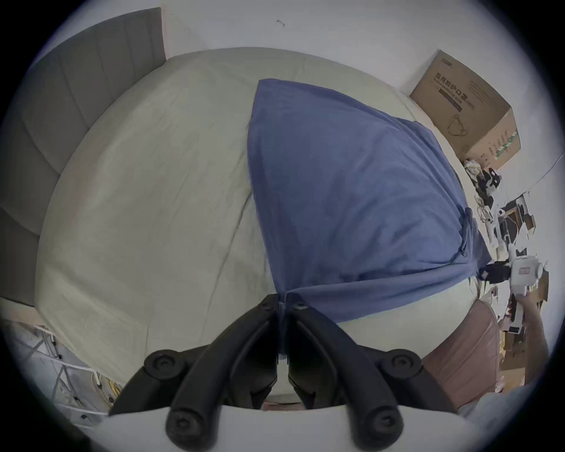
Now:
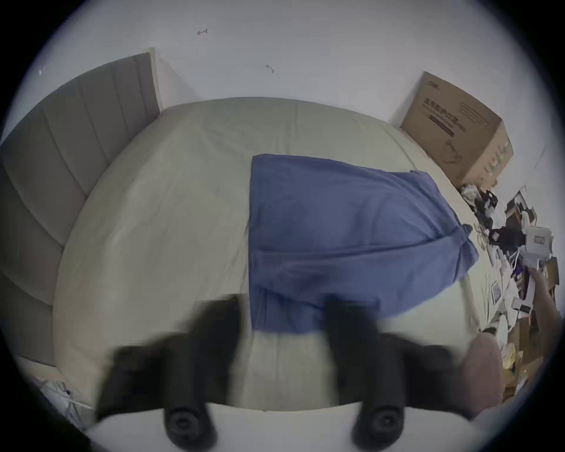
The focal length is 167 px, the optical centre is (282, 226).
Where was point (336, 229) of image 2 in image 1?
[336, 137]
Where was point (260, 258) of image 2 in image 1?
[256, 145]
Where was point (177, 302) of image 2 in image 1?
[160, 183]
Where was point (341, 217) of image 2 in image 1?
[341, 131]
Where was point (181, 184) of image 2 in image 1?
[185, 98]
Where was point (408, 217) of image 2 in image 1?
[409, 154]
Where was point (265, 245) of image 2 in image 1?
[262, 136]
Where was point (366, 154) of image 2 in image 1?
[370, 99]
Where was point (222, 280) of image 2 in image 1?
[213, 160]
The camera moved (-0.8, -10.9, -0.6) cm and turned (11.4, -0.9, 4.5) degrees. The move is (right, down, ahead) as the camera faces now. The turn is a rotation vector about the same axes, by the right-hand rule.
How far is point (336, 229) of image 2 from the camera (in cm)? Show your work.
In image 1: (336, 137)
Lens distortion: too large to triangulate
Depth by eye ≈ 27.6 cm
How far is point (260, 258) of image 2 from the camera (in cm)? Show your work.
In image 1: (256, 145)
Lens distortion: too large to triangulate
Depth by eye ≈ 23.1 cm
